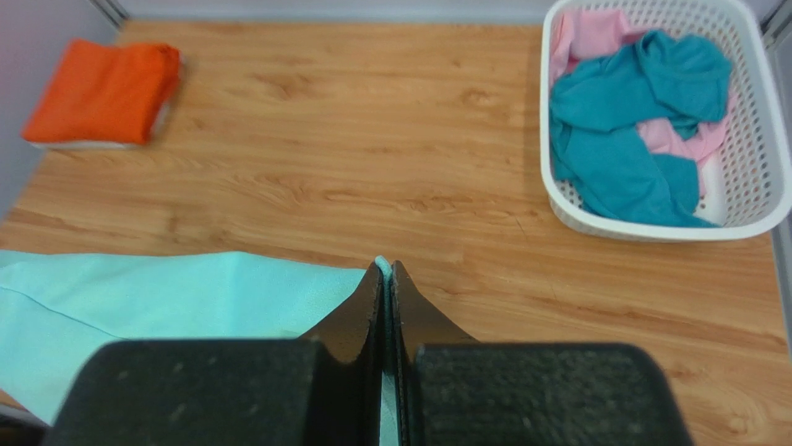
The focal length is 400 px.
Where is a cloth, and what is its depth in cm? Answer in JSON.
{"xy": [114, 82], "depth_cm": 65.1}
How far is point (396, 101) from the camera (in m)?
0.616
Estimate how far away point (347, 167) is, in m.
0.585
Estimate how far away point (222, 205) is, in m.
0.594
